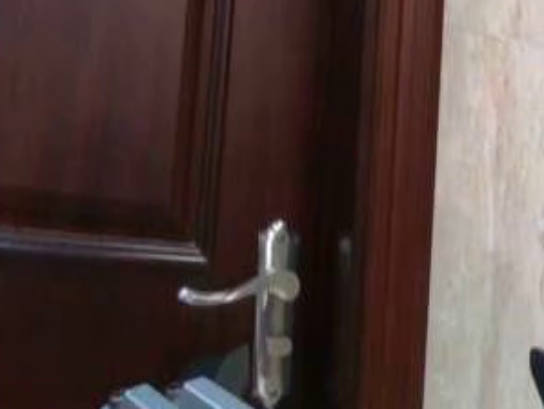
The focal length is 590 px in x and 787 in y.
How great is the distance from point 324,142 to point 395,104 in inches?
4.22

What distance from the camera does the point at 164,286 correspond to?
0.604 meters

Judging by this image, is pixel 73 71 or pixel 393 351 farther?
pixel 73 71

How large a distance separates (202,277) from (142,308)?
60mm

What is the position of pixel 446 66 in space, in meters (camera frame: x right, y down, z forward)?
(0.176, -0.105, 0.571)

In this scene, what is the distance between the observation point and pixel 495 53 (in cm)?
58.5

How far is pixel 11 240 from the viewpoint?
57.7cm

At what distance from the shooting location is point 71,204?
59.2cm

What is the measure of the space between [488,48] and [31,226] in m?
0.462

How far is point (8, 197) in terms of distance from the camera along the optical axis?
1.903 ft

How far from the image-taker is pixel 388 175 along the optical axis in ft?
1.780

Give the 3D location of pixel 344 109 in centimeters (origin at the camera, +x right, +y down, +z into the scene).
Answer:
(7.6, -7.3, 59.6)

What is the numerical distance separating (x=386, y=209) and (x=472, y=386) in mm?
165

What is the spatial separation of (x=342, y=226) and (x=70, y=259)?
0.841ft

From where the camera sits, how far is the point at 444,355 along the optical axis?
567 millimetres

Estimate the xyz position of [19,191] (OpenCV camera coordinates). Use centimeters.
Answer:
(-22.7, -1.0, 58.2)

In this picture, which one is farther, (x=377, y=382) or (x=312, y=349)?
(x=312, y=349)

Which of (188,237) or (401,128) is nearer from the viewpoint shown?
(401,128)

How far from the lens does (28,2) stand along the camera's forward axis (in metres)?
0.584

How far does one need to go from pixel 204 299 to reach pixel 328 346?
0.418 feet

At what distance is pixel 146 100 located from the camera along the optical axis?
0.606m
